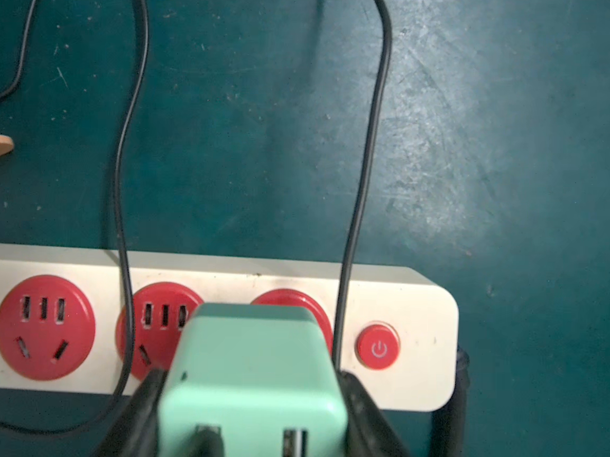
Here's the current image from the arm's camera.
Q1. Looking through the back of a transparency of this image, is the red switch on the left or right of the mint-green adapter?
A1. Left

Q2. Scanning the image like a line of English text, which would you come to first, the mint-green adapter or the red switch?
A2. The mint-green adapter

